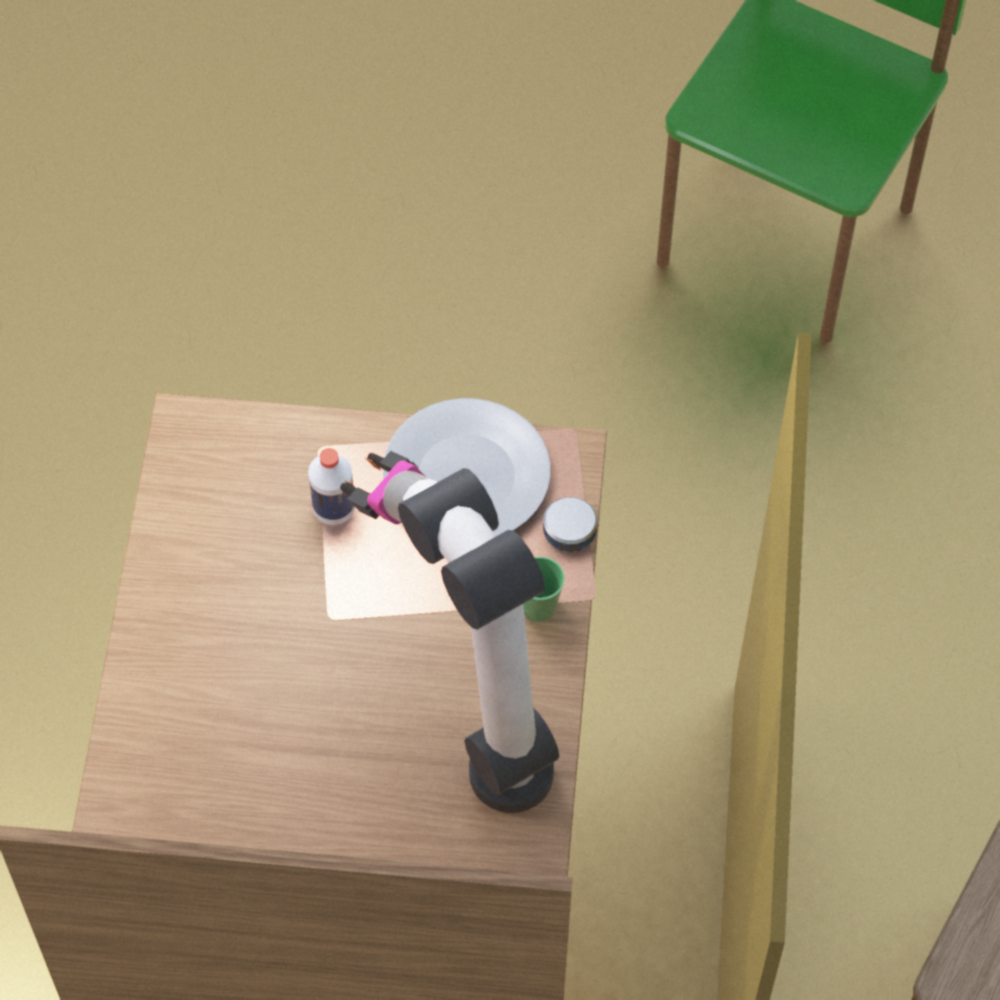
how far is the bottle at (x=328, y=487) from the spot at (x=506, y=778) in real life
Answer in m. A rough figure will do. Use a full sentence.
Measured in 3D, the distance from the spot at (x=506, y=778) to the bottle at (x=328, y=487) is 0.6 metres.
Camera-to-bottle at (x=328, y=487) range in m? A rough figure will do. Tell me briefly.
The bottle at (x=328, y=487) sits 4.1 metres from the camera.
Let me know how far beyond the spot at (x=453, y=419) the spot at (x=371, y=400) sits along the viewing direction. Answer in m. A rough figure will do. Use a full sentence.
The extra depth of the spot at (x=371, y=400) over the spot at (x=453, y=419) is 1.1 metres.
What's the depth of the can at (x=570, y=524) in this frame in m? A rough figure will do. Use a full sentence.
The distance between the lens and the can at (x=570, y=524) is 4.2 metres.
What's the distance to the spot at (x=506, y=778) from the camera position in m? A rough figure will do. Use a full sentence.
The distance from the camera to the spot at (x=506, y=778) is 3.9 metres.
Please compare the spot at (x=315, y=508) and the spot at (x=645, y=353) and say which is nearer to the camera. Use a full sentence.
Between the spot at (x=315, y=508) and the spot at (x=645, y=353), the one closer to the camera is the spot at (x=315, y=508).
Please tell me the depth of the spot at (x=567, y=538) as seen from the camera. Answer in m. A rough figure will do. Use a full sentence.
Relative to the camera, the spot at (x=567, y=538) sits at a depth of 4.2 metres.
